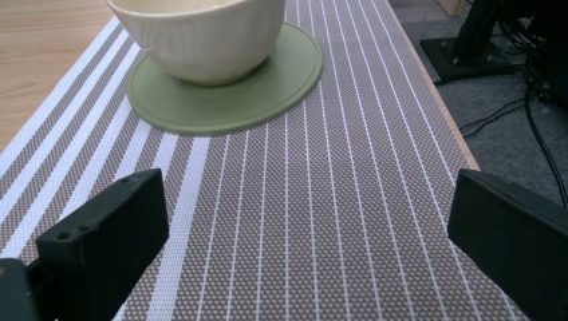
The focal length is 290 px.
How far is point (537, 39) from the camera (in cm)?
105.6
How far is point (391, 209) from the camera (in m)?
0.149
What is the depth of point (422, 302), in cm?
12.1
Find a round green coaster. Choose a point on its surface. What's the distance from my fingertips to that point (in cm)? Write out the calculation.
Where the fingertips would meet: pixel (306, 177), depth ≈ 11.2 cm
Round green coaster: pixel (221, 100), depth ≈ 21.0 cm
Ahead = object depth − fingertip depth = 21.0 − 11.2 = 9.8 cm
Right of the fingertips ≈ -5.3 cm
Down from the fingertips ≈ -4.9 cm
Straight-line distance = √(ahead² + right² + down²) = √(9.8² + (-5.3)² + (-4.9)²) = 12.2 cm
